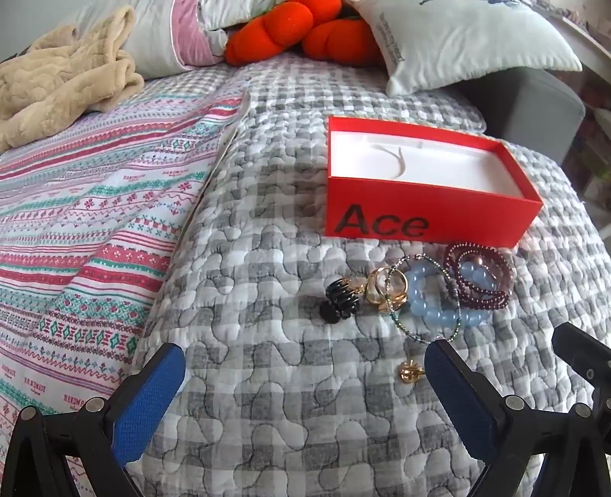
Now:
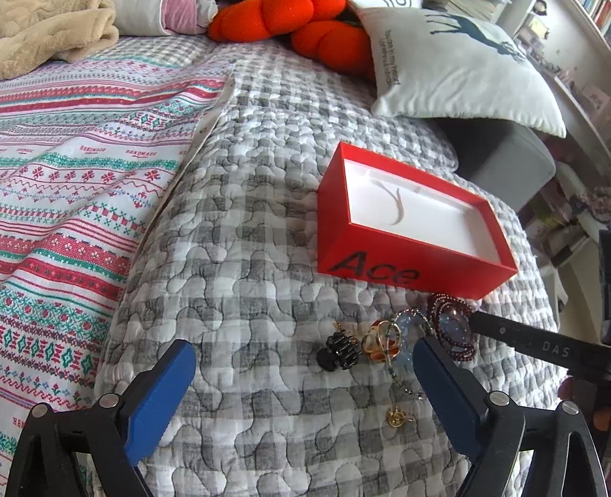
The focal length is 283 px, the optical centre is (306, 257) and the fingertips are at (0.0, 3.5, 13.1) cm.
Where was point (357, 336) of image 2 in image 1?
[365, 290]
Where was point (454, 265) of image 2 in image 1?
[465, 206]
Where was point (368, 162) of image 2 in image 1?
[362, 128]
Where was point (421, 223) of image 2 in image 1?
[426, 173]
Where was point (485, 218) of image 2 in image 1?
[503, 160]
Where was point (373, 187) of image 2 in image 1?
[372, 151]
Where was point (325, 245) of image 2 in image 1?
[326, 208]
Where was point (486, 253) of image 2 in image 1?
[505, 191]
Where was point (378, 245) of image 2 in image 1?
[371, 195]
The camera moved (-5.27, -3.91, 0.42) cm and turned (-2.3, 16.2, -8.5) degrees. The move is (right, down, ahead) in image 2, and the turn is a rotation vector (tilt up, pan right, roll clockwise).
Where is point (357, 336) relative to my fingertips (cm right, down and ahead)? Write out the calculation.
Match in image 1: (365, 290)
Lens distortion: small
Corrected for the turn = (365, 290) rotated by (2.3, -16.2, 8.5) degrees = (280, 280)
Shift in x = 280 - 357 = -77 px
Pixels from centre = 280 - 306 = -26 px
Depth = (focal length × move right - pixels from centre × move ahead) / shift = (283 × (-5.27) - (-26) × 0.42) / (-77) = (-1491.41 - (-10.92)) / (-77) = -1480.49 / (-77) = 19.2 cm
Right of the camera ≈ 3.6 cm
Down from the camera ≈ 5.6 cm
Offset = (right, down, depth) - fingertips = (3.6, 5.6, 19.2) - (0.0, 3.5, 13.1) = (3.6, 2.1, 6.1) cm
If I closed now, would that point be between the fingertips? no
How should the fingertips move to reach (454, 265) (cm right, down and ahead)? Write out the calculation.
Match in image 1: (465, 206)
Lens distortion: large, but it has little effect on this depth
Corrected for the turn = (465, 206) rotated by (2.3, -16.2, 8.5) degrees = (379, 216)
Shift in x = 379 - 454 = -75 px
Pixels from centre = 379 - 306 = 73 px
Depth = (focal length × move right - pixels from centre × move ahead) / shift = (283 × (-5.27) - 73 × 0.42) / (-75) = (-1491.41 - 30.66) / (-75) = -1522.07 / (-75) = 20.3 cm
Right of the camera ≈ 11.8 cm
Down from the camera ≈ 0.7 cm
Offset = (right, down, depth) - fingertips = (11.8, 0.7, 20.3) - (0.0, 3.5, 13.1) = (11.8, -2.8, 7.2) cm
If I closed now, would that point be between the fingertips? no
